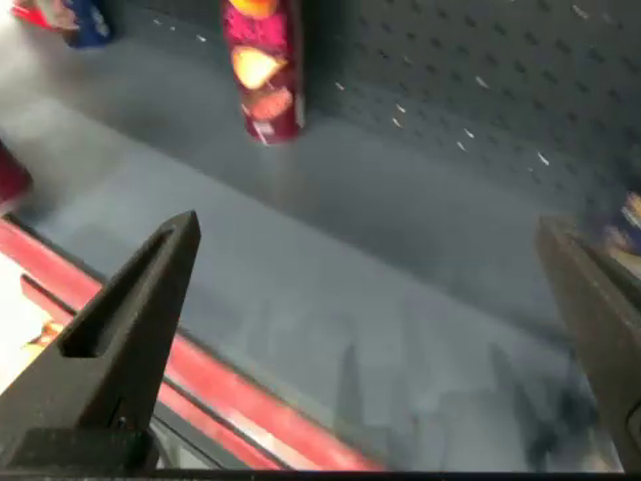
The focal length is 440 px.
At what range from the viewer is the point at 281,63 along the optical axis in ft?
1.322

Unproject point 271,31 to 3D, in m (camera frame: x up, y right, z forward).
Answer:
(0.181, -0.042, 0.378)

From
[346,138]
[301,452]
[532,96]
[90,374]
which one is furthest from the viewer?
[346,138]

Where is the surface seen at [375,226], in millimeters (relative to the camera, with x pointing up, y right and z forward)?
(13, 50, 390)

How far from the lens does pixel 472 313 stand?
0.338m

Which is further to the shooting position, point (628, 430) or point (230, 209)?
point (230, 209)

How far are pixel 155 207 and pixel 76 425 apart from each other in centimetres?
36.7

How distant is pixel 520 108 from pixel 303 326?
26.9 cm

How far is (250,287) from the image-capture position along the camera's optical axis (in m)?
0.361

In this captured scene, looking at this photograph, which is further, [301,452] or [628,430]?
[301,452]

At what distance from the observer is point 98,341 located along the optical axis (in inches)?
3.38

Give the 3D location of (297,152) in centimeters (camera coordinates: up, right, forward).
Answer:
(8.9, -2.3, 44.6)

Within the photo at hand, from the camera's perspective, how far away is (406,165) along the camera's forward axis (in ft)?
1.417

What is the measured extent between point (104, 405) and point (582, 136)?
16.17 inches

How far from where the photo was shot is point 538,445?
0.283 meters

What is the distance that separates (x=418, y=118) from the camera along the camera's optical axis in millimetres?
441

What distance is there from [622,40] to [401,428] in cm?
31.6

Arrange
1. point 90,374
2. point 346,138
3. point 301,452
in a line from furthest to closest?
point 346,138
point 301,452
point 90,374

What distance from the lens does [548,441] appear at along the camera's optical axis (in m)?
0.285

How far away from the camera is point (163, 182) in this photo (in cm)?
42.7

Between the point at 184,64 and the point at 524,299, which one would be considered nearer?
the point at 524,299

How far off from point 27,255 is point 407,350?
0.336 metres

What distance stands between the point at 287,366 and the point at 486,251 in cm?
19.2
